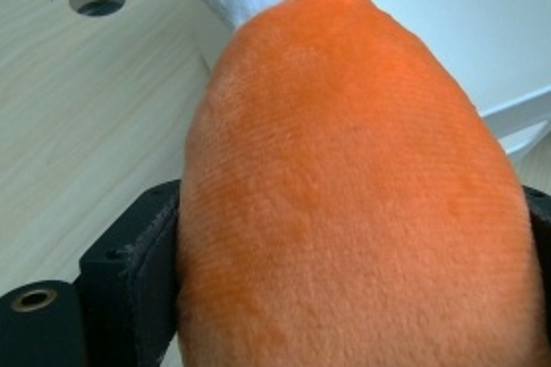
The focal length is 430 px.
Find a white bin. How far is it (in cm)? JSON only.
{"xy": [528, 36], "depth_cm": 28.0}
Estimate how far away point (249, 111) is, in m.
0.069
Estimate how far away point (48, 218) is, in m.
0.280
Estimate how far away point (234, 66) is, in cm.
7.6
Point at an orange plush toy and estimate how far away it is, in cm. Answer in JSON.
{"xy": [362, 304], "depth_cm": 5.6}
